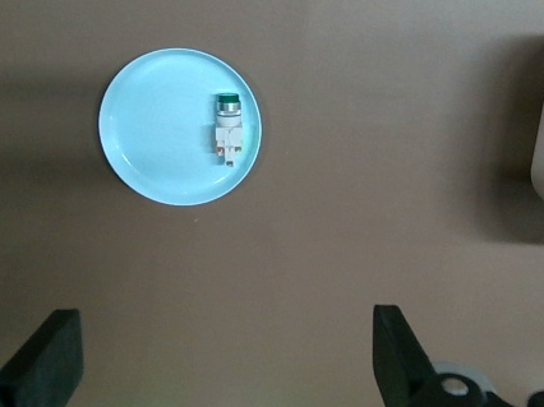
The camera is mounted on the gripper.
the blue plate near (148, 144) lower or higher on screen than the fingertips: Higher
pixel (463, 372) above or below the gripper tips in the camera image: Below
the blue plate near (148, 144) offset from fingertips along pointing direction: 42.3 cm
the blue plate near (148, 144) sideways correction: Left 12.3 cm
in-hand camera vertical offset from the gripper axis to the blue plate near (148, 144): Up 0.9 cm
